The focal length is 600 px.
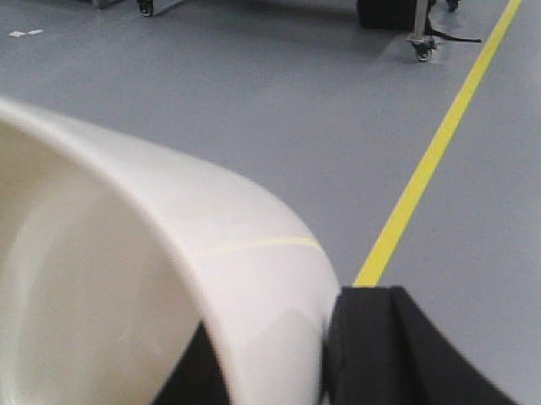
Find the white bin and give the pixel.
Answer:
(160,237)

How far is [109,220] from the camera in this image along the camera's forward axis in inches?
6.79

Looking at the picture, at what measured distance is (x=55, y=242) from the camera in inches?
7.50

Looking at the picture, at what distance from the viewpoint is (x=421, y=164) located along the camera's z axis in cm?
190.2

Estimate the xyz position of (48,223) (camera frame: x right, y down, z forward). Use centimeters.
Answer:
(-6.8, 0.6, 19.3)

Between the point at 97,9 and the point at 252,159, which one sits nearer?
the point at 252,159

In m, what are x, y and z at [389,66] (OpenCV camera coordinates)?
(0.492, -0.562, 2.455)

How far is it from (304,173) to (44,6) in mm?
1982

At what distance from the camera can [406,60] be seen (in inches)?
98.05

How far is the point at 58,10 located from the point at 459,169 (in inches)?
87.27

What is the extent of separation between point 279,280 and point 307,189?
1718 mm

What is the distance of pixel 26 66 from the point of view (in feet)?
8.40

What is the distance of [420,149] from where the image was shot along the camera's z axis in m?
1.96

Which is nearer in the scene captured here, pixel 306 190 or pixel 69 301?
pixel 69 301

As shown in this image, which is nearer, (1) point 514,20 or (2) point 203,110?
(2) point 203,110

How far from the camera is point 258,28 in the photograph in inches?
110.86

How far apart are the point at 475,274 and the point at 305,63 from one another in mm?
1319

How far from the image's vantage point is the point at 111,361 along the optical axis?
0.573ft
